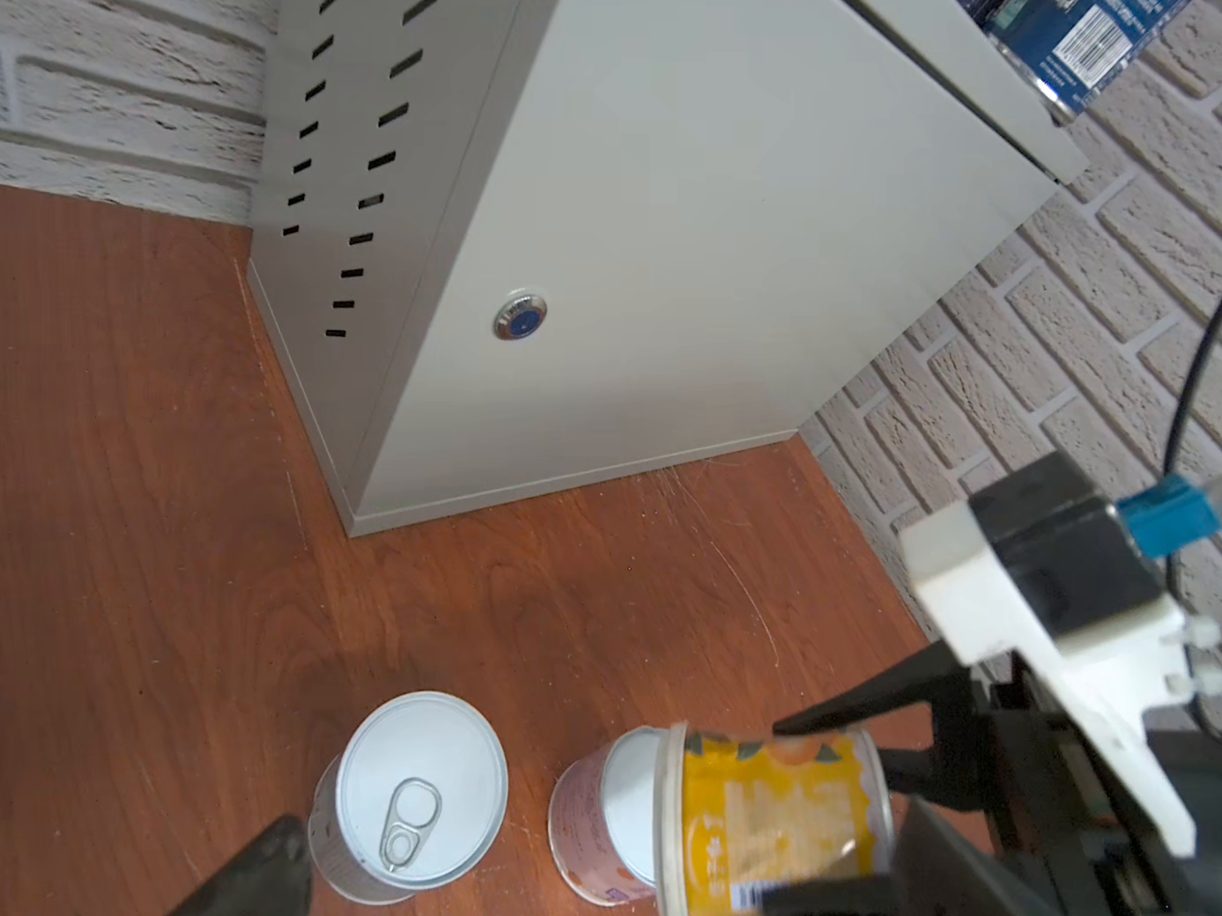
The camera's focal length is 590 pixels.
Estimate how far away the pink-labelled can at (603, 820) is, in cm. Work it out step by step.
Real size ≈ 8.1 cm
Edge pixels: (598, 903), (609, 744)
Size in pixels = sqrt((609 - 598)^2 + (903 - 744)^2) = 159 px
Depth = focal length * real size / size in pixels = 590 * 8.1 / 159 = 30.1 cm
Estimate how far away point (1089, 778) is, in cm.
16.6
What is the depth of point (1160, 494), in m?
0.138
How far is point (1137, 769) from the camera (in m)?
0.146
